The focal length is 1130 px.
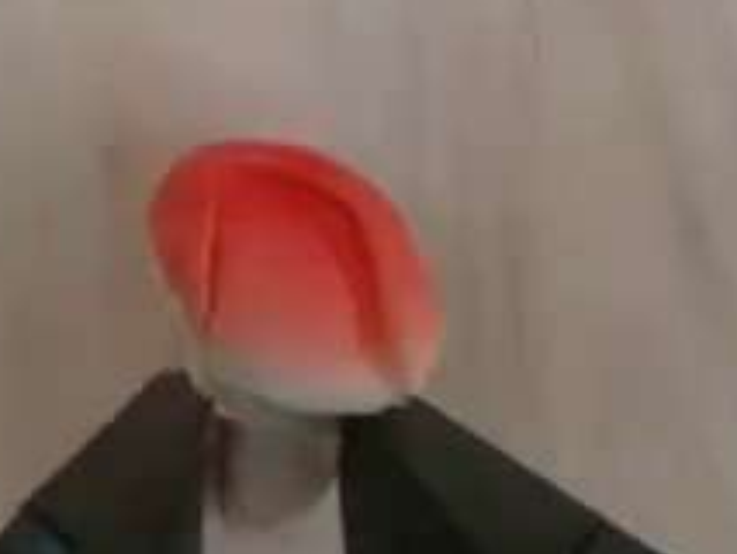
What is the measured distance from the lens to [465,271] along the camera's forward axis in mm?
137

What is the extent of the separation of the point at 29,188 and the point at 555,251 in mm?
63

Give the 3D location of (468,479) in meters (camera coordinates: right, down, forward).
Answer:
(0.007, 0.014, 0.083)

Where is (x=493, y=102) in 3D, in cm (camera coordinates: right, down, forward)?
(1.4, -2.1, 13.5)

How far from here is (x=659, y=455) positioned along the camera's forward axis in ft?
0.482

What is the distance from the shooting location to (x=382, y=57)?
0.430 feet

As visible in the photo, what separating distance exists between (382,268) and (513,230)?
47 mm

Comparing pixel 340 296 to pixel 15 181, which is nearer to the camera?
pixel 340 296

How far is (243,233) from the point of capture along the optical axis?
9.1 cm

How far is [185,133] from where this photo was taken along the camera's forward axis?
4.98 inches

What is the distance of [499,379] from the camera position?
140 millimetres

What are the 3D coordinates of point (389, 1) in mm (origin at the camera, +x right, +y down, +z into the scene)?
(2, -32, 131)

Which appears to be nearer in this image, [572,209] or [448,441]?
[448,441]

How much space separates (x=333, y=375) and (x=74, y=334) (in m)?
0.047

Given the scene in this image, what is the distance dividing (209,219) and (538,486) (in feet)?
0.108

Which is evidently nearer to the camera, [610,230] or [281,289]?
[281,289]

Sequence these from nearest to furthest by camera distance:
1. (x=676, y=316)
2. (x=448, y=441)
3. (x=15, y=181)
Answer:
(x=448, y=441), (x=15, y=181), (x=676, y=316)

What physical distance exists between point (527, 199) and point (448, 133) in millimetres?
13

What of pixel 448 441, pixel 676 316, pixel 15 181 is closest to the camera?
pixel 448 441

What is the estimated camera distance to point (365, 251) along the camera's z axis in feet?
0.308

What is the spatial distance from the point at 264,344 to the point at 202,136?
0.044 metres

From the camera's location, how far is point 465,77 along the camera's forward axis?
0.134m

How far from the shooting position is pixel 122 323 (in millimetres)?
127
